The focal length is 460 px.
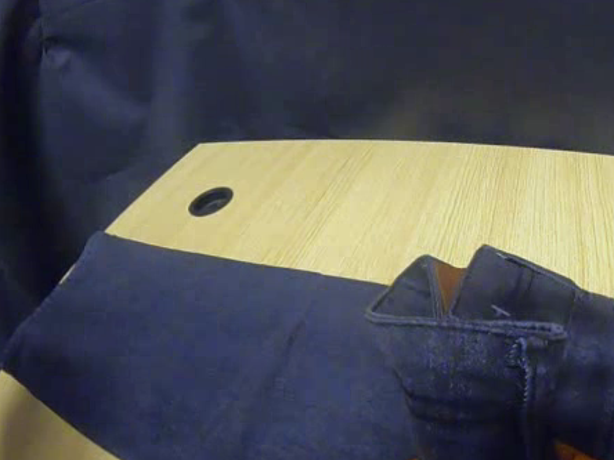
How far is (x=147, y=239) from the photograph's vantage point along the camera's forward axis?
0.507 m

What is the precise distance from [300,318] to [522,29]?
0.350m

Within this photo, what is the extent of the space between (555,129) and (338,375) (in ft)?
1.178

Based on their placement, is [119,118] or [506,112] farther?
[119,118]

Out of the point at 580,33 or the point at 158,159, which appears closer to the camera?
the point at 580,33

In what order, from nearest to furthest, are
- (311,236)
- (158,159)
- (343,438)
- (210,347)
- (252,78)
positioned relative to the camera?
1. (343,438)
2. (210,347)
3. (311,236)
4. (252,78)
5. (158,159)

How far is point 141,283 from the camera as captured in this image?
40.6 cm

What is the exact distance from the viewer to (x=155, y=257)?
0.434 meters

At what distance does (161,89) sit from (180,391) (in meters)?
0.527

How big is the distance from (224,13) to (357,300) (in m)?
0.444

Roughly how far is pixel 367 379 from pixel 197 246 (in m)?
0.270

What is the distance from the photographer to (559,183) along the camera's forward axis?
0.389 meters

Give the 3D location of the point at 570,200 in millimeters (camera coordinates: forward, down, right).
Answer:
(363, -35, 242)

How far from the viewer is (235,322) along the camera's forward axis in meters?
0.328

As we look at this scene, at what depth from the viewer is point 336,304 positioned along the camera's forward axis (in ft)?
1.025

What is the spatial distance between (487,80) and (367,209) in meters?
0.195

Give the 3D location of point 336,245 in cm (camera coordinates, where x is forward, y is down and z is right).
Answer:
(40.0, 1.5, 2.6)

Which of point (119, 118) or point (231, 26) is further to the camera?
point (119, 118)

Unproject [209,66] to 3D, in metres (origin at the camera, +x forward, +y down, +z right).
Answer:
(0.581, -0.251, -0.156)

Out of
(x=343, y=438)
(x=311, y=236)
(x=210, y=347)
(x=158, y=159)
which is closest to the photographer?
(x=343, y=438)

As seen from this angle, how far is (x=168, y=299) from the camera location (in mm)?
375

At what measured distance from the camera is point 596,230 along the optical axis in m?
0.321

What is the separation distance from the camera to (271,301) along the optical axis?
0.335 m
